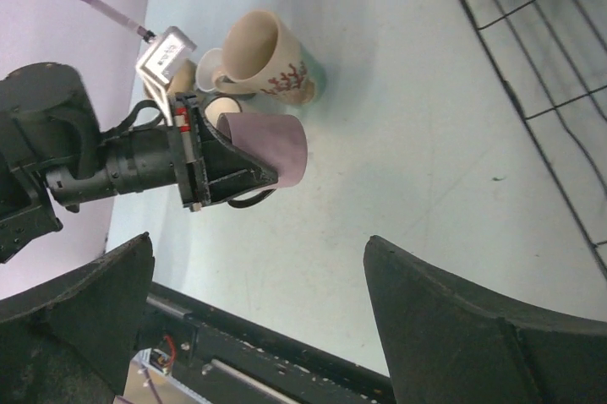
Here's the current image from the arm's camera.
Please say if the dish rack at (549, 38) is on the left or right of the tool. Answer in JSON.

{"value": "right"}

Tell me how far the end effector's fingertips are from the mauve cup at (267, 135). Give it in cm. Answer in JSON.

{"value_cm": 24.2}

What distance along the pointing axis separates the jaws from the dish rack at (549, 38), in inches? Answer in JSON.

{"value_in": 11.3}

